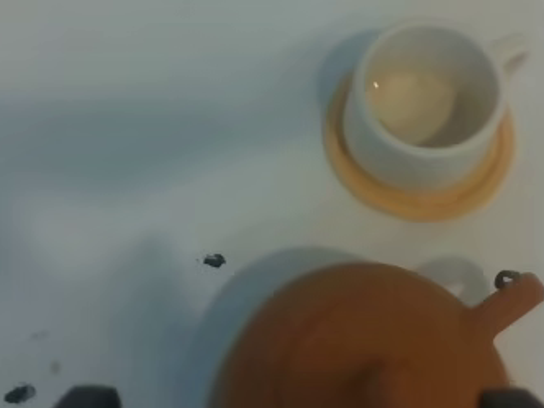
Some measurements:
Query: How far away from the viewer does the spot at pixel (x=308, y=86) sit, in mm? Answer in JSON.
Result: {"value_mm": 392}
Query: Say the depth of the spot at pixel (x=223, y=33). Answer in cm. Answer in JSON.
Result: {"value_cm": 40.0}
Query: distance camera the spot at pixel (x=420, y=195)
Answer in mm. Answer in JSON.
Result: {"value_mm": 369}
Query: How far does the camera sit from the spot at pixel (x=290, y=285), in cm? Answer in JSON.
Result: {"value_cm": 31.2}
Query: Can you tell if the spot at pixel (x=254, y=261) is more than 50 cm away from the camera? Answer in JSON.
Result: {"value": false}
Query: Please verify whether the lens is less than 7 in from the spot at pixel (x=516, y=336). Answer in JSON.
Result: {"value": false}
